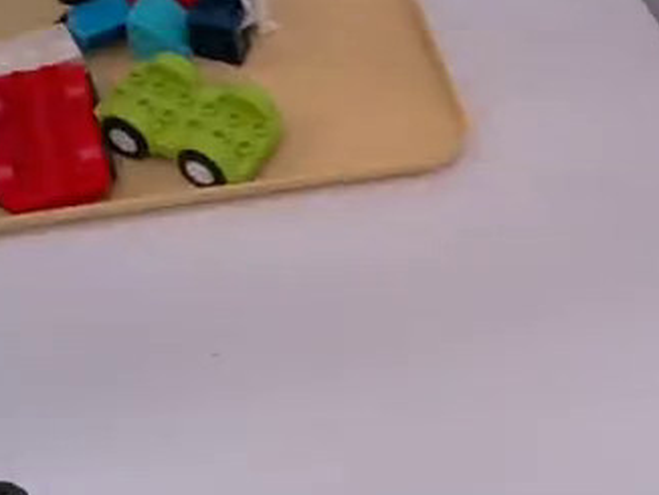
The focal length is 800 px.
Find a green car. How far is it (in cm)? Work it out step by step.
Location: (162, 112)
Endpoints: (114, 89), (271, 155)
Apparent size = √((271 - 114)² + (155 - 89)²) = 170 px
True size ≈ 9.7 cm
Distance from the camera = focal length × true size / apparent size = 800 × 9.7 / 170 = 45.6 cm
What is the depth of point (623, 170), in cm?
48.9
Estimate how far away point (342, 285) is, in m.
0.42
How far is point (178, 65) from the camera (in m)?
0.45
